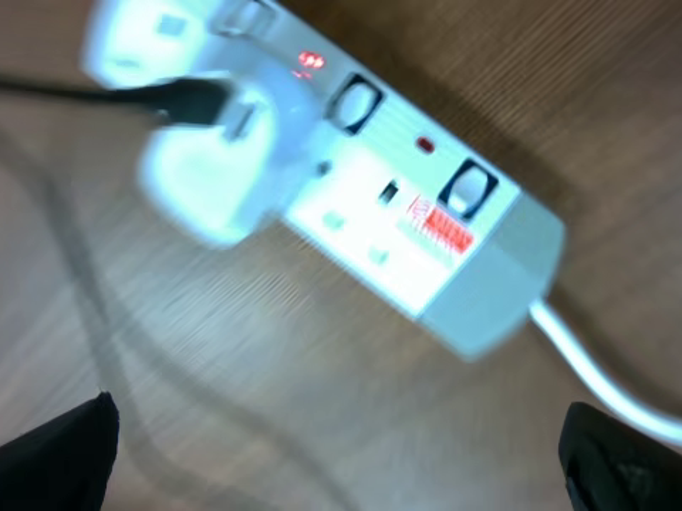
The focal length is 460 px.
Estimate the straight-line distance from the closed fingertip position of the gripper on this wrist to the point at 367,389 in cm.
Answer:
14.3

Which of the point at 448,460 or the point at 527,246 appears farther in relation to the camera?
the point at 448,460

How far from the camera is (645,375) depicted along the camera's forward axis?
0.200 m

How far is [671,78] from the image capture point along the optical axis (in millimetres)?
169

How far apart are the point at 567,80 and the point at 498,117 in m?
0.028

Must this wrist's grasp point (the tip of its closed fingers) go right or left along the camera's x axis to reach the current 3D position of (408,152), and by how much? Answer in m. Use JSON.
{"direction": "right", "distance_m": 0.026}

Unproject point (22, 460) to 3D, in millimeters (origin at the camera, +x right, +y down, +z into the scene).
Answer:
(-47, 30, 67)

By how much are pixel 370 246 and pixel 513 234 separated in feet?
0.181

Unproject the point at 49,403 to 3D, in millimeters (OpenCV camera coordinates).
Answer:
(-185, 94, 289)

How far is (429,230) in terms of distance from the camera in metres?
0.178

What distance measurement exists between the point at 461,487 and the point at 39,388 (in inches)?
10.21

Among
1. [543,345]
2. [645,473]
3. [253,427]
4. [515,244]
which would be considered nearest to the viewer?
[645,473]

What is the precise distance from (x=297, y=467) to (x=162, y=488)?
0.096m

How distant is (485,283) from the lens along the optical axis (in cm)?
17.9

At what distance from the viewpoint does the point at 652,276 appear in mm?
188

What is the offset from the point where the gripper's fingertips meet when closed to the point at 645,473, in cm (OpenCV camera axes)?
(4.7, -0.1, -2.5)

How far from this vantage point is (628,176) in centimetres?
18.1

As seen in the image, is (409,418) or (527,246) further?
(409,418)

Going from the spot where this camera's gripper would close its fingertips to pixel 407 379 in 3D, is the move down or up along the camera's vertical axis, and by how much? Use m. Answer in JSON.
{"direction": "down", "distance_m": 0.026}

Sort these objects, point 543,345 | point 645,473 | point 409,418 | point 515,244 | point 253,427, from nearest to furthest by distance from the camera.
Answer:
point 645,473, point 515,244, point 543,345, point 409,418, point 253,427

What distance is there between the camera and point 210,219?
168mm

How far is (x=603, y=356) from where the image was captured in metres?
0.202

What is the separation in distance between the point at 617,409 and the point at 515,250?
0.294 feet

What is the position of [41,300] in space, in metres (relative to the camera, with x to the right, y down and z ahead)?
(-0.175, 0.026, 0.268)

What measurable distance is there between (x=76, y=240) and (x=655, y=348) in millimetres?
289

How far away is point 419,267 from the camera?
18.4 centimetres
